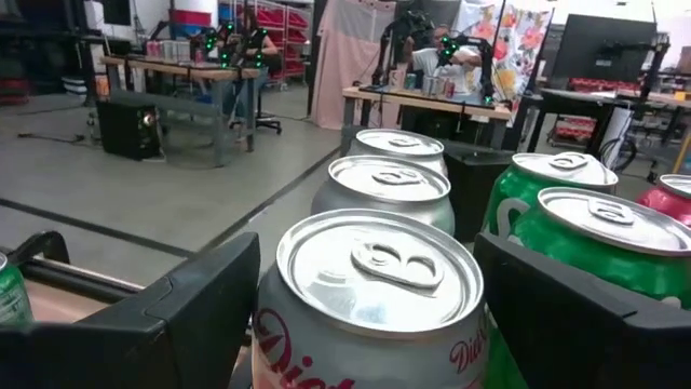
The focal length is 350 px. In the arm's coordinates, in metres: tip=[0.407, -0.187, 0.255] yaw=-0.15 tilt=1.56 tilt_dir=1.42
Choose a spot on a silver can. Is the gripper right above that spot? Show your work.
Silver can: pixel (373, 183)
Spot straight below the gripper: (377, 251)
Error right in the image ≈ 0.001 m
Error up in the image ≈ 0.044 m
Image right, in the arm's axes = (cos(yaw), sin(yaw)) = (cos(-0.15), sin(-0.15)) = (0.989, -0.149)
Image up, in the arm's axes = (-sin(yaw), cos(yaw)) = (0.149, 0.989)
Move = error right × image right + error up × image up = 0.001 × (0.989, -0.149) + 0.044 × (0.149, 0.989) = (0.008, 0.043) m
Goal = tip + move = (0.407, -0.187) + (0.008, 0.043) = (0.415, -0.144) m
Length of the move = √(0.008² + 0.043²) = 0.044 m
Lined up (within 0.02 m)? 0.044 ≥ 0.02, so no
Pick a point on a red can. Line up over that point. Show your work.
Red can: pixel (667, 198)
Spot straight below the gripper: (377, 251)
Error right in the image ≈ 0.165 m
Error up in the image ≈ 0.080 m
Image right, in the arm's axes = (cos(yaw), sin(yaw)) = (cos(-0.15), sin(-0.15)) = (0.989, -0.149)
Image up, in the arm's axes = (-sin(yaw), cos(yaw)) = (0.149, 0.989)
Move = error right × image right + error up × image up = 0.165 × (0.989, -0.149) + 0.080 × (0.149, 0.989) = (0.175, 0.055) m
Goal = tip + move = (0.407, -0.187) + (0.175, 0.055) = (0.582, -0.132) m
Length of the move = √(0.175² + 0.055²) = 0.183 m
Lined up before the move (within 0.02 m)? 0.183 ≥ 0.02, so no
